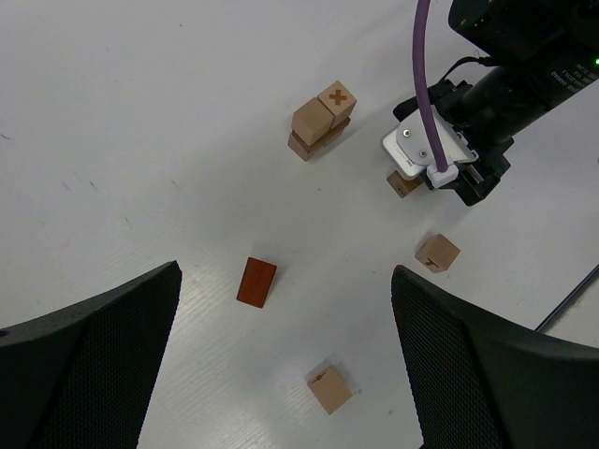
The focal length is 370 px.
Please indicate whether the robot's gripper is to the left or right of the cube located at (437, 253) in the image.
left
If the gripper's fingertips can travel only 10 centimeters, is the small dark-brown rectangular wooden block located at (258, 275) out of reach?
yep
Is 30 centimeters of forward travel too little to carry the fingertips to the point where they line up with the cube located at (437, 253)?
nope
